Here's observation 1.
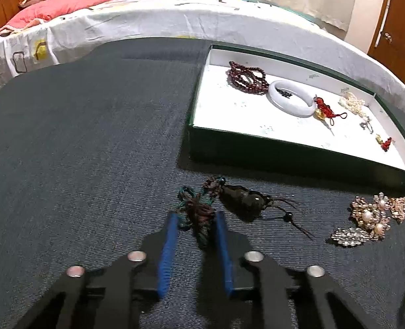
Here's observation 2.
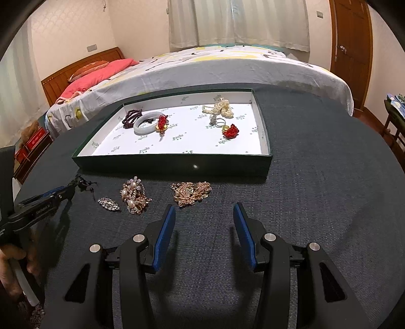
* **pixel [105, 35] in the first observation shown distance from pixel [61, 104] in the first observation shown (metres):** 0.416
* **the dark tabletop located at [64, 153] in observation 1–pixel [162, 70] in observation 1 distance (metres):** 0.183
